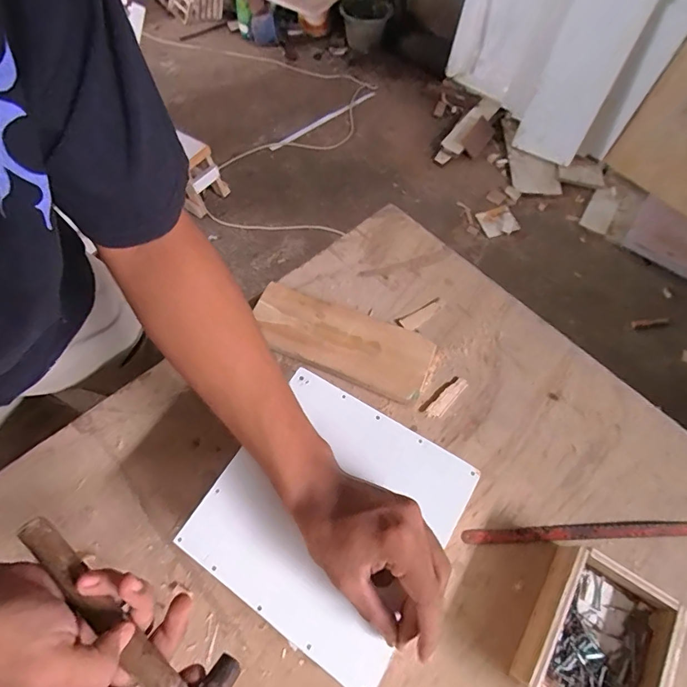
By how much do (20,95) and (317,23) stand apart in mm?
2385

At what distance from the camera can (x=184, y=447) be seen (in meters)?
0.47

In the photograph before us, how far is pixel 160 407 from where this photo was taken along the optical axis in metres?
0.48

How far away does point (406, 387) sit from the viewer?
1.524 ft

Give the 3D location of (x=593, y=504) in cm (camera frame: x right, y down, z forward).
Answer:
(26.0, 16.7, 43.2)

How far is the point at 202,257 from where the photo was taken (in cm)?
33.1

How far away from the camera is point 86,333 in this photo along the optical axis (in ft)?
1.70

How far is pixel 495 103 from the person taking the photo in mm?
1925

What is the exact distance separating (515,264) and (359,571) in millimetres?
1468

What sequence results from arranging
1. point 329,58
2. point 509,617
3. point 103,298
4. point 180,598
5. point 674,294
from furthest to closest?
point 329,58 > point 674,294 > point 103,298 > point 509,617 > point 180,598

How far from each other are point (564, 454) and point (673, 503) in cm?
11.2

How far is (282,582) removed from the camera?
1.108 feet

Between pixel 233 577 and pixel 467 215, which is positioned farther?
pixel 467 215

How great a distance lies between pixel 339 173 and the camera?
5.562 feet

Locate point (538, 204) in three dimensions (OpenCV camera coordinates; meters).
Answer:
(0.736, -0.524, 1.570)

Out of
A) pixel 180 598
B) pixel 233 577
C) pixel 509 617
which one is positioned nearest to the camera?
pixel 180 598

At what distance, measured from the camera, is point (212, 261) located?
33.5cm

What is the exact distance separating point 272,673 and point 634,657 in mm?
312

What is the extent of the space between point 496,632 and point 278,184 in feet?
5.26

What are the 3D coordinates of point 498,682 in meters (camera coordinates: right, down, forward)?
(0.136, 0.297, 0.364)

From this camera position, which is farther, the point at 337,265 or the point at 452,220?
the point at 452,220

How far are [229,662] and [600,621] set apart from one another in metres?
0.32

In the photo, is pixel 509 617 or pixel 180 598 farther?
pixel 509 617
